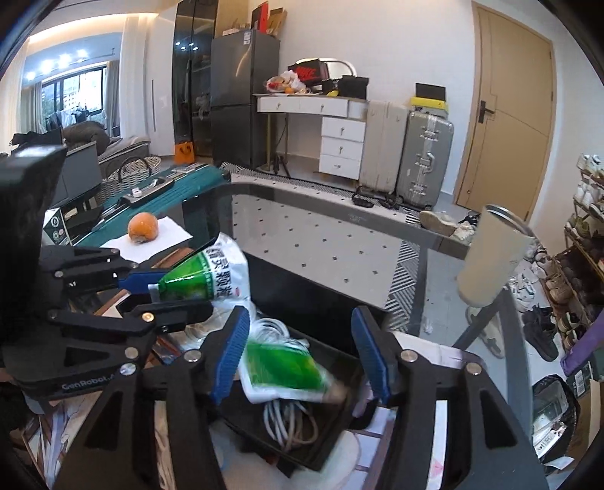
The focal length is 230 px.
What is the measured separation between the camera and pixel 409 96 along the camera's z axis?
1.54 m

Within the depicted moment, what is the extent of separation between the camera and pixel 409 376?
6.3cm

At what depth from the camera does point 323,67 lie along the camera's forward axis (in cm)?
162.8

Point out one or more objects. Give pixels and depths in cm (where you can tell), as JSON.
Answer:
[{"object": "black bin", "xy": [332, 354], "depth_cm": 19.9}, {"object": "coiled white cable", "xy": [291, 418]}]

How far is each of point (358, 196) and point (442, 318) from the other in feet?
5.20

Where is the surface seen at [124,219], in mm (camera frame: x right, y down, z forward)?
(-400, -72, 416)

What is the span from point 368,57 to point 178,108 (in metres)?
2.22

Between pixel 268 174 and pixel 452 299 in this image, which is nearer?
pixel 452 299

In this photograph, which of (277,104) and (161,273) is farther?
(277,104)

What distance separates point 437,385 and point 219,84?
98.05 inches

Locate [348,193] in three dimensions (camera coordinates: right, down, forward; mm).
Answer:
(386, -447, 1768)

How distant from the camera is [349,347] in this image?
0.629 ft

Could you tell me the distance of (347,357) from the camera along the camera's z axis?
19.6cm

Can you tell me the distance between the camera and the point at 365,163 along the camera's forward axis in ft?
5.48

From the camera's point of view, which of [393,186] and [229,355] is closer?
[229,355]

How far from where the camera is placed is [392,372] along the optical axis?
6.7 cm

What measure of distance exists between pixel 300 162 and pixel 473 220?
1718mm

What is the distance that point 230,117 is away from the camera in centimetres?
189.7
